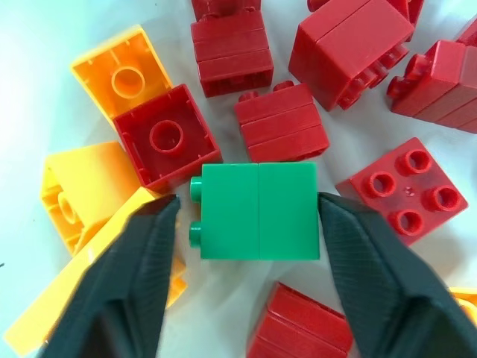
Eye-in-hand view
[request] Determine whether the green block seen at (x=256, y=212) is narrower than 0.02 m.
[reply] no
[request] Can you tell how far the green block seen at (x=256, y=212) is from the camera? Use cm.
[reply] about 9.7 cm
